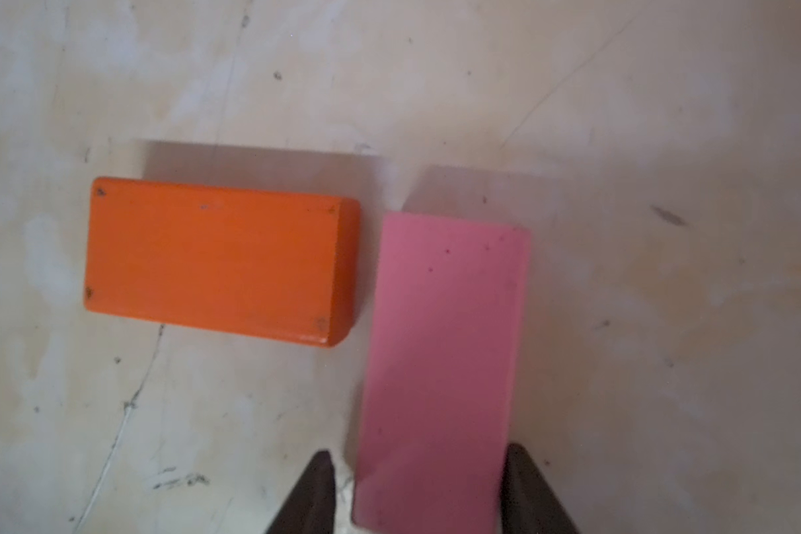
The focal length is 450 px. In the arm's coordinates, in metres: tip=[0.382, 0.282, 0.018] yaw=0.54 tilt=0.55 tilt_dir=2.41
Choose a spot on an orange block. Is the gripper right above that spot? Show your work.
Orange block: at (214, 259)
Where the gripper would land: (410, 483)
Offset right in the picture ~ -0.041 m
Offset up in the picture ~ 0.043 m
Picture right, in the arm's axes = (cos(yaw), sin(yaw)) = (cos(0.54), sin(0.54)) = (0.858, 0.514)
Picture up, in the arm's axes = (-sin(yaw), cos(yaw)) = (-0.514, 0.858)
Move = offset right * picture right + offset up * picture up = -0.041 * (0.858, 0.514) + 0.043 * (-0.514, 0.858) = (-0.057, 0.016) m
New position = tip + move = (0.382, 0.282) + (-0.057, 0.016) = (0.325, 0.298) m
Distance to move = sqrt((-0.057)**2 + 0.016**2) = 0.059 m
Lined up (within 0.02 m)? 0.059 >= 0.02, so no
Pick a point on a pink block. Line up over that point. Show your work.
Pink block: at (438, 381)
Where the gripper would land: (410, 483)
Offset right in the picture ~ 0.008 m
Offset up in the picture ~ 0.022 m
Picture right, in the arm's axes = (cos(yaw), sin(yaw)) = (cos(0.54), sin(0.54)) = (0.858, 0.514)
Picture up, in the arm's axes = (-sin(yaw), cos(yaw)) = (-0.514, 0.858)
Move = offset right * picture right + offset up * picture up = 0.008 * (0.858, 0.514) + 0.022 * (-0.514, 0.858) = (-0.004, 0.023) m
New position = tip + move = (0.382, 0.282) + (-0.004, 0.023) = (0.378, 0.305) m
Distance to move = sqrt((-0.004)**2 + 0.023**2) = 0.023 m
Lined up to begin with (within 0.02 m)? 0.023 >= 0.02, so no
